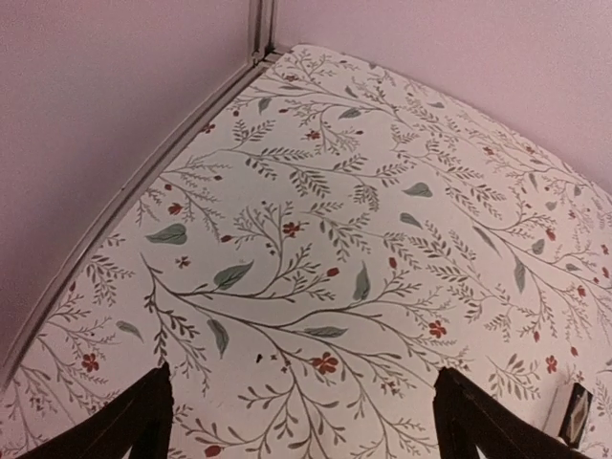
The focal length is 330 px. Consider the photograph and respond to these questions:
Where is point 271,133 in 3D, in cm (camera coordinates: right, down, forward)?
(-3.2, -9.2, 31.5)

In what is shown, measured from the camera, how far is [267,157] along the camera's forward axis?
0.297 metres

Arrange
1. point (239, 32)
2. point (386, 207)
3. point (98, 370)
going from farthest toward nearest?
point (239, 32) → point (386, 207) → point (98, 370)

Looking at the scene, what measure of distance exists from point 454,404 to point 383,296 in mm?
158

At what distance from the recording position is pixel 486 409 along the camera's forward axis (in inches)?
2.54

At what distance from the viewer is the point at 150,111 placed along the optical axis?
0.999 feet

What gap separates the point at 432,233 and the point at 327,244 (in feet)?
0.318

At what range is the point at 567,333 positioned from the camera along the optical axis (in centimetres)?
23.1

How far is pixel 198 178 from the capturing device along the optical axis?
274 millimetres

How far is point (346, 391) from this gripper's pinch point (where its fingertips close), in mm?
120

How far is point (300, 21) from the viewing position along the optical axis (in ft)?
1.347

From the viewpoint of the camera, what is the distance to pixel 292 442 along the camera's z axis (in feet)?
0.568

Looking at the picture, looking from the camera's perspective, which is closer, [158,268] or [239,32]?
[158,268]

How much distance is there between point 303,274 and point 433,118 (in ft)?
0.879

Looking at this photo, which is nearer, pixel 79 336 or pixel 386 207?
pixel 79 336

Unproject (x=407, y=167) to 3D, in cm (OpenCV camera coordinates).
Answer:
(10.5, -5.8, 31.3)

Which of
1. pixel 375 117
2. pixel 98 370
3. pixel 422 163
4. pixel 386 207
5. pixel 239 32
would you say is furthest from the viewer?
pixel 239 32

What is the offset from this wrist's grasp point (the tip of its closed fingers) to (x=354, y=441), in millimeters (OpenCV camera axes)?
(32, 87, 83)

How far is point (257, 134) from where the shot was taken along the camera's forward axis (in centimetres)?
31.1

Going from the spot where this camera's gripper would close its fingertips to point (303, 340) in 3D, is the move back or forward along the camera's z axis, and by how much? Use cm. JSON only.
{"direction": "forward", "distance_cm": 11.7}

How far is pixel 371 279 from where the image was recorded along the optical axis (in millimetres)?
242

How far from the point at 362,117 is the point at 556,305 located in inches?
11.29

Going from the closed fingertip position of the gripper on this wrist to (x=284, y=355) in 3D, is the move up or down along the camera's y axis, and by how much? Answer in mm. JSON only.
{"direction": "down", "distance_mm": 34}

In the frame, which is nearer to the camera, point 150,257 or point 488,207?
point 150,257

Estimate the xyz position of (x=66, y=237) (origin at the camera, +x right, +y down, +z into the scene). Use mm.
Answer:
(-219, 11, 247)

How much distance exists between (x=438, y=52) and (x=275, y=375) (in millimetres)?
422

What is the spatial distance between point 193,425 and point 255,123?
0.274 m
